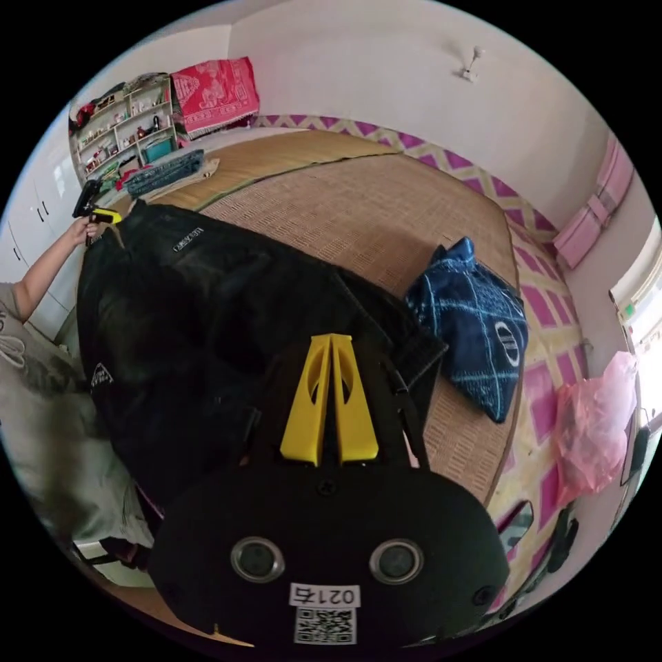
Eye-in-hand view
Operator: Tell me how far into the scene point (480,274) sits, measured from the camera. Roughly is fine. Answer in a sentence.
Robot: That's 42 cm.
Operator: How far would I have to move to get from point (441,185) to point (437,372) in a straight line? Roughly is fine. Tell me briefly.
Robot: roughly 125 cm
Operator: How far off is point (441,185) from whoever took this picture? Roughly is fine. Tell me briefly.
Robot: Approximately 89 cm.
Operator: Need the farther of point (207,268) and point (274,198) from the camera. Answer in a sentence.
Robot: Point (274,198) is the farther one.
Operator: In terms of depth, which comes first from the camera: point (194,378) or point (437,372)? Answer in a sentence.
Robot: That would be point (194,378).
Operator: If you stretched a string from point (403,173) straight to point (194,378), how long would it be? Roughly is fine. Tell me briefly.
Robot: Just about 133 cm.
